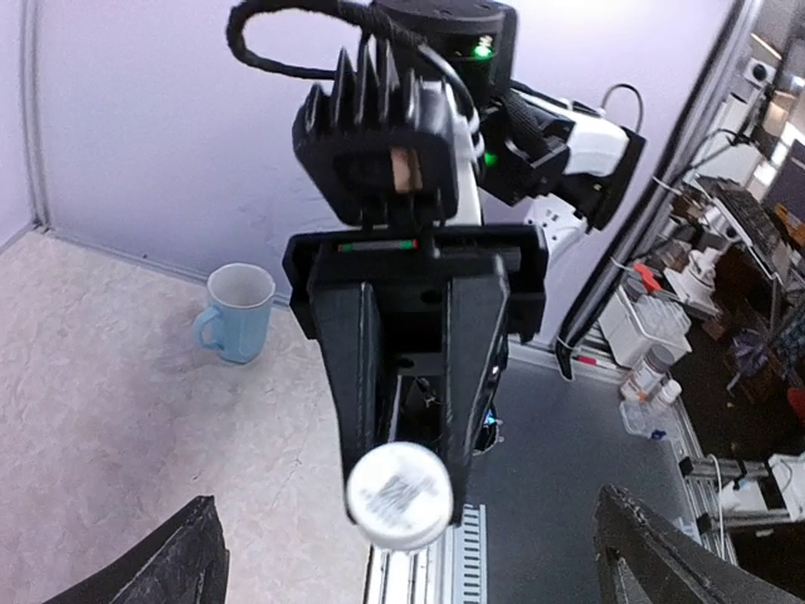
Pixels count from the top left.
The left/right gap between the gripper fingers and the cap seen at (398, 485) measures 0.003 meters left.
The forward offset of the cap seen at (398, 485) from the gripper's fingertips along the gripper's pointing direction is 0.012 meters.
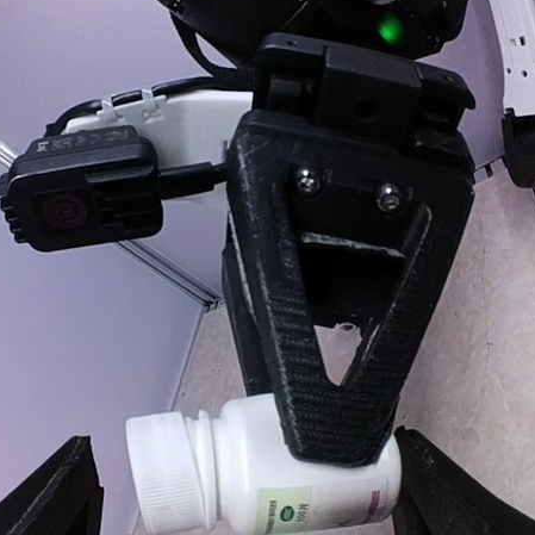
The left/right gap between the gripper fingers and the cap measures 0.015 meters left.
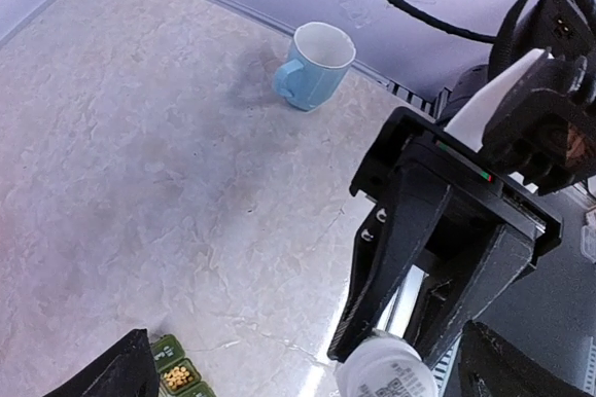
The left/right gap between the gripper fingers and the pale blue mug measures 0.029 meters right.
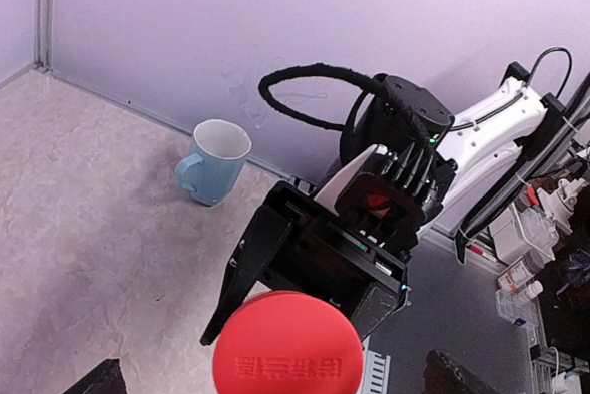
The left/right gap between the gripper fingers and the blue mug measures 0.085 meters left.
